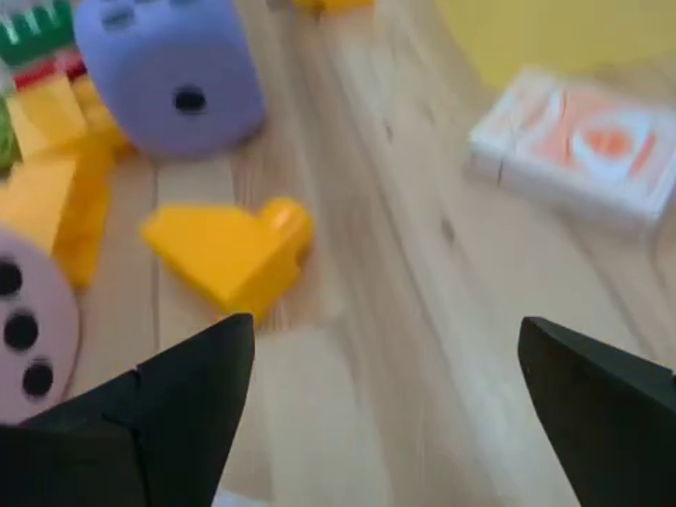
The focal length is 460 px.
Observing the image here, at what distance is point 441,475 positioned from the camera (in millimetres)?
168

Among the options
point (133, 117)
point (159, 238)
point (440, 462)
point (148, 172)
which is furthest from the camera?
point (148, 172)

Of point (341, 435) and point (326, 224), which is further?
point (326, 224)

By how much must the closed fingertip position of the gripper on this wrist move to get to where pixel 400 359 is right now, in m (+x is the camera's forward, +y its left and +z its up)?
(0.084, -0.014, -0.026)

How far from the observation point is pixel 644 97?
251mm

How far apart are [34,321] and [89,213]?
0.250 feet

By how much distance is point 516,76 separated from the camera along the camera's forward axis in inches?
9.98

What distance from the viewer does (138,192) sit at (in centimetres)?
26.6

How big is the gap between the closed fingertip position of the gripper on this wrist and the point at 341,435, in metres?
0.09

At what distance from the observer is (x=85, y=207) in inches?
9.52

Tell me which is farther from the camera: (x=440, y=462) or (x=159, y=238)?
(x=159, y=238)

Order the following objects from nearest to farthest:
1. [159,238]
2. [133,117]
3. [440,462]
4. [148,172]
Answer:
[440,462] < [159,238] < [133,117] < [148,172]

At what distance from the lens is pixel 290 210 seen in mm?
214

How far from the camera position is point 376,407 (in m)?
0.18

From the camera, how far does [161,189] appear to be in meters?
0.27

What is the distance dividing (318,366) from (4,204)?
180 millimetres

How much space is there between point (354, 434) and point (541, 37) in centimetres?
21.6

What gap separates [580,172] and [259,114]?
171mm

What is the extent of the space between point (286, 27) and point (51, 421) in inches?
13.10

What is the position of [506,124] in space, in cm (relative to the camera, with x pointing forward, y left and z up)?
(23.1, -8.5, 6.5)

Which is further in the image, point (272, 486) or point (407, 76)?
point (407, 76)

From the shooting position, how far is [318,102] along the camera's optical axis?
28.6 cm

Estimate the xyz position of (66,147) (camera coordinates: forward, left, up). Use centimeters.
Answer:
(25.3, 14.9, 5.8)

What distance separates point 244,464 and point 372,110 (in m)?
0.20

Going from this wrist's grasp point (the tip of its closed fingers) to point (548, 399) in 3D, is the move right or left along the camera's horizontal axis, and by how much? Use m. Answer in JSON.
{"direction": "right", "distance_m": 0.031}

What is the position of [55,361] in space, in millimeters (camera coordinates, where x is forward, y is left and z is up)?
(197, 121, -46)

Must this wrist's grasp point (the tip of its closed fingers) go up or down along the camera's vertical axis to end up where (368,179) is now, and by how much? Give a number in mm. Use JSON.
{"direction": "up", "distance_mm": 59}
